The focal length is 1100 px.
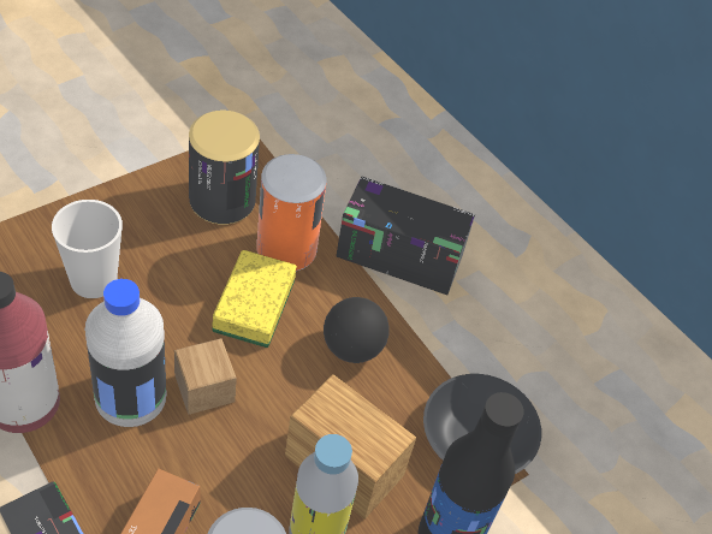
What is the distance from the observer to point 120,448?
3.413ft

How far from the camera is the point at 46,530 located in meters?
0.98

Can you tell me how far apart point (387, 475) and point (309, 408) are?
93 millimetres

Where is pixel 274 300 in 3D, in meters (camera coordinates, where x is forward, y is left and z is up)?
(1.131, 0.083, -0.034)

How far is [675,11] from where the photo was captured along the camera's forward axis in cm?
113.8

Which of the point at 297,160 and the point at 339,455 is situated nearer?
the point at 339,455

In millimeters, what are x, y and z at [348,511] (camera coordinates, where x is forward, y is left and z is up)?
(944, 7, -210)

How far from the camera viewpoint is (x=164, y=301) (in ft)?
3.77

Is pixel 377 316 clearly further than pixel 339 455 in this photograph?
Yes

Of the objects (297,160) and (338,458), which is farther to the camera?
(297,160)

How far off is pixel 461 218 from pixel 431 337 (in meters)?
0.13

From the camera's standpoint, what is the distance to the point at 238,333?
1.12 m

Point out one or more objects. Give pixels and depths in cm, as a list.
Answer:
- sponge [254,298]: 112.9 cm
- block [205,375]: 104.4 cm
- bottle [11,356]: 93.8 cm

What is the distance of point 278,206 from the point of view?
110.5cm

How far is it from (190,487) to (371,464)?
16.3cm

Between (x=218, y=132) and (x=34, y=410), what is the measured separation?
0.34 meters

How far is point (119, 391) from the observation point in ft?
3.29

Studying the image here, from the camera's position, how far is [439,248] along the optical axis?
1.14 meters
